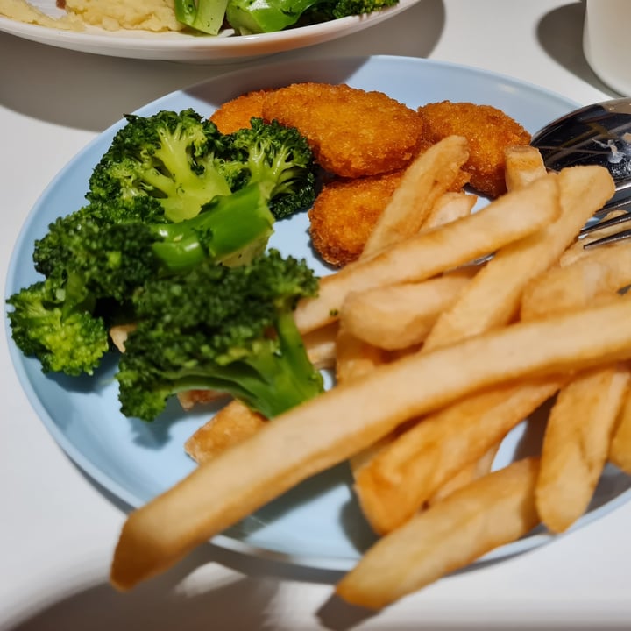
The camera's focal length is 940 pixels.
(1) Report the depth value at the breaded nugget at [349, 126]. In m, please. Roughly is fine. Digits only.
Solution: 0.31
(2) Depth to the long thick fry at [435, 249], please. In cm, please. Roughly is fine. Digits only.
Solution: 24
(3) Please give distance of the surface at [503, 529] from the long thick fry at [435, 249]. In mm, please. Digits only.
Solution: 72
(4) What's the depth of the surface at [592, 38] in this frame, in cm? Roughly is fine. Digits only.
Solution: 36
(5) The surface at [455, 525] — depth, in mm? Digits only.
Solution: 218
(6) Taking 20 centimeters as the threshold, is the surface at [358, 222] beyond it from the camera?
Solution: yep
